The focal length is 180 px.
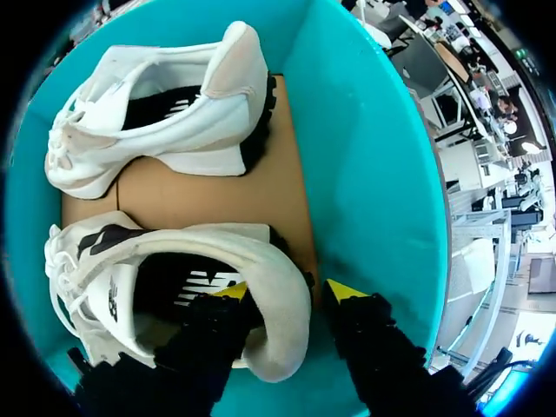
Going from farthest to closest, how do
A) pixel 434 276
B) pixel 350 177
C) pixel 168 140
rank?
1. pixel 350 177
2. pixel 168 140
3. pixel 434 276

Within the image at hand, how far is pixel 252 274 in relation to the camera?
82 mm

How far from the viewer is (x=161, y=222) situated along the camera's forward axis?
0.476 ft

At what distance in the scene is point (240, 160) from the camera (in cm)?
14.6

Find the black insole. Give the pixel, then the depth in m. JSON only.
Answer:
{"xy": [187, 281], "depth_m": 0.112}

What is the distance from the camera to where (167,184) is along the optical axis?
0.15 m

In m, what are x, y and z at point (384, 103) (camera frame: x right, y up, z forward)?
(0.045, 0.053, 0.068)

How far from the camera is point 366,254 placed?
107 millimetres

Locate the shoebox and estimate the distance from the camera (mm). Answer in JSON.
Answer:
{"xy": [226, 198], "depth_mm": 164}

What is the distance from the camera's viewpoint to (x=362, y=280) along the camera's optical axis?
0.371 ft

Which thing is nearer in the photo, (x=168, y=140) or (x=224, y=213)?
(x=168, y=140)

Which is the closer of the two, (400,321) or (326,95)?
(400,321)

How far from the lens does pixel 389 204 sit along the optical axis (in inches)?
3.24

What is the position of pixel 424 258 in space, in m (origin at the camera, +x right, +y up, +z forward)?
(0.059, -0.020, 0.064)

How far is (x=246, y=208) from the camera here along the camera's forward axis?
16.8 centimetres

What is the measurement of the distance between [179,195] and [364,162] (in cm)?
15.9

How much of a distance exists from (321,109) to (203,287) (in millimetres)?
161

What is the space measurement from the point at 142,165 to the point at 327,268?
0.22 metres

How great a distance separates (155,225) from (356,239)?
17.9cm
